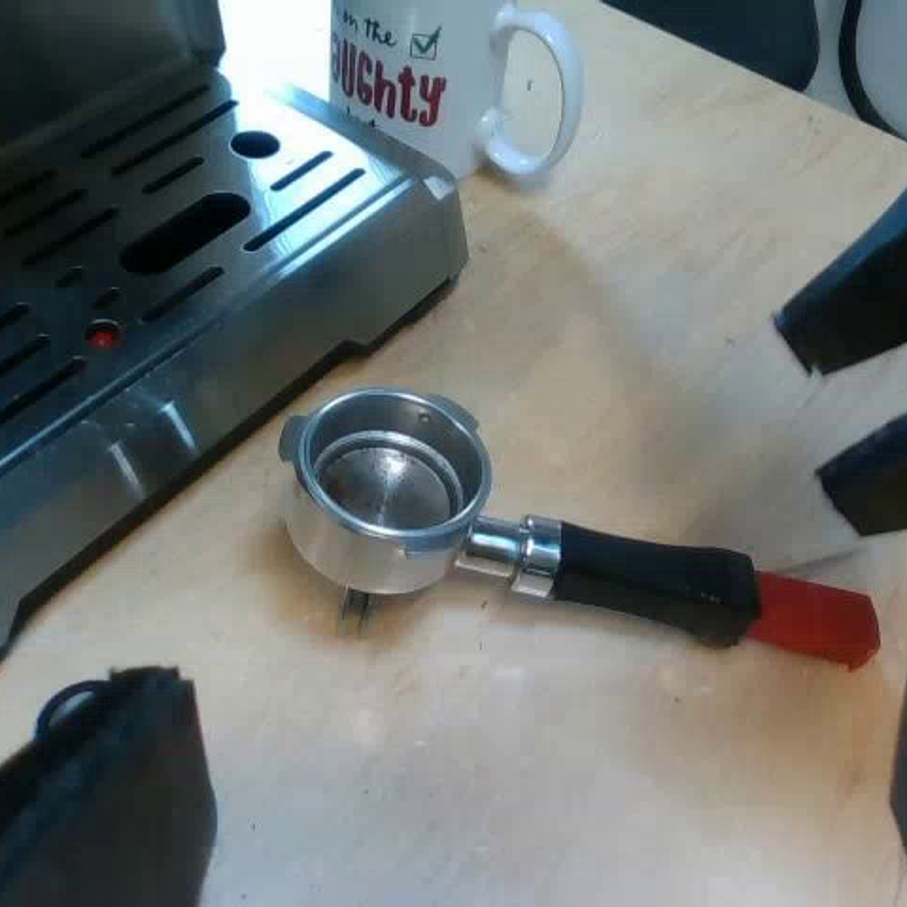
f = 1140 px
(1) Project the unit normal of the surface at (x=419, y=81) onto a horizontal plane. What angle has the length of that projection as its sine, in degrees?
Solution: 88 deg
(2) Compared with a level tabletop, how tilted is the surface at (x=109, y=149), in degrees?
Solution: 1 deg
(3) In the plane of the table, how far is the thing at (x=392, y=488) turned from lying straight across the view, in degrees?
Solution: 2 deg
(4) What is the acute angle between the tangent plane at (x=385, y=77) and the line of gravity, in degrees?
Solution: 3 deg
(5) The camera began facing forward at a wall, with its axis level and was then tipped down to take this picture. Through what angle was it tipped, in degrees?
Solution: 48 deg
